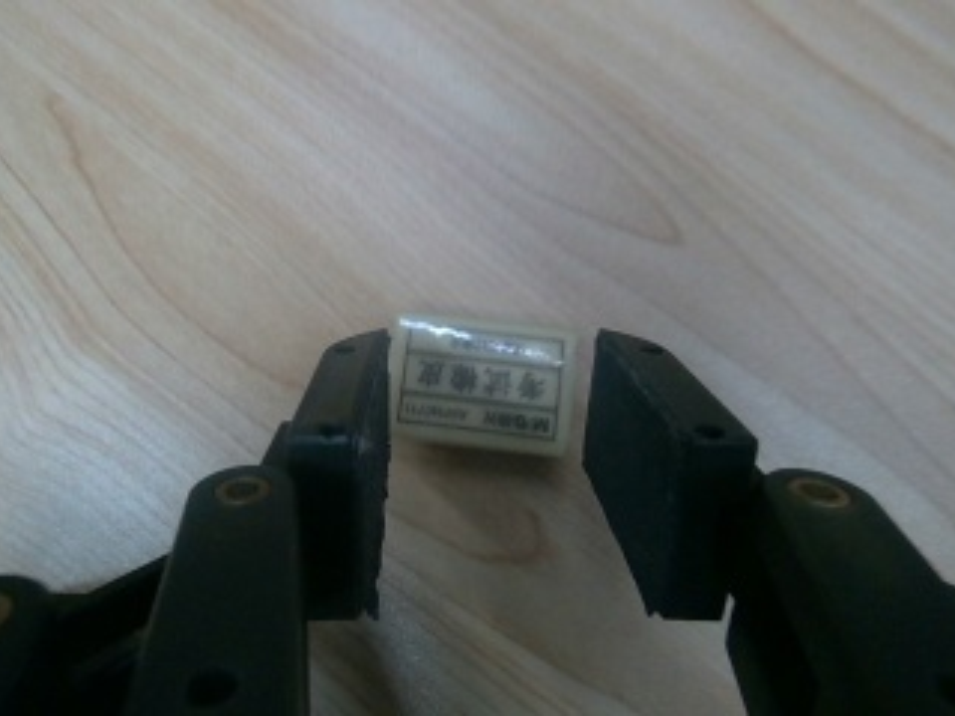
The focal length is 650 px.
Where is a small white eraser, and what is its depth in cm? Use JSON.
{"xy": [481, 374], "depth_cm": 11.2}
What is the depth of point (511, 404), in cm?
11.1
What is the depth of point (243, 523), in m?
0.065
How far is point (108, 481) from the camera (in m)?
0.125
